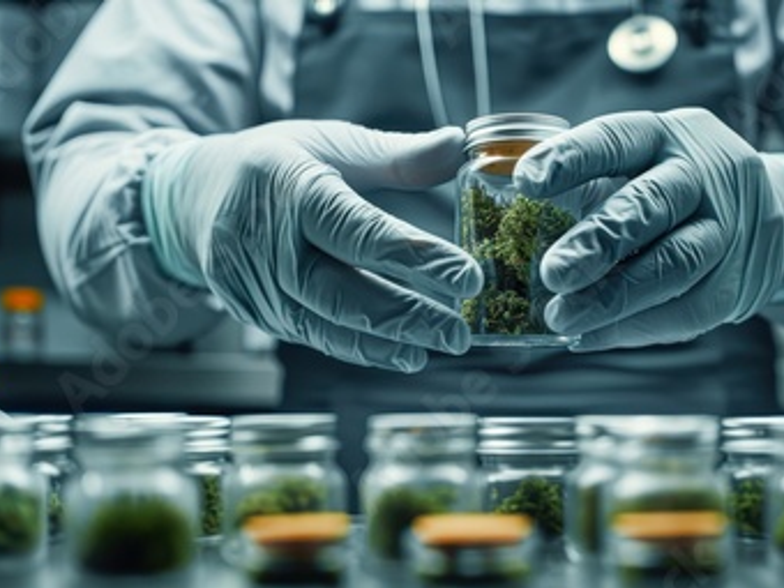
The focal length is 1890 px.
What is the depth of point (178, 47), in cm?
127.8
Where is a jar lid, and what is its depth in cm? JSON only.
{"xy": [423, 432], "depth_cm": 83.4}
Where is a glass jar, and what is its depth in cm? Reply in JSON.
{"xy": [508, 231], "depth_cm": 98.0}
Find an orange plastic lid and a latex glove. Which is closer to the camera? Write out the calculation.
Orange plastic lid: pixel (471, 529), depth ≈ 78.5 cm
Latex glove: pixel (314, 236), depth ≈ 99.5 cm
Comparison: 78.5 < 99.5
Answer: orange plastic lid
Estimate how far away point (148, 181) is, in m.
1.162
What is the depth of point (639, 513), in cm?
79.8
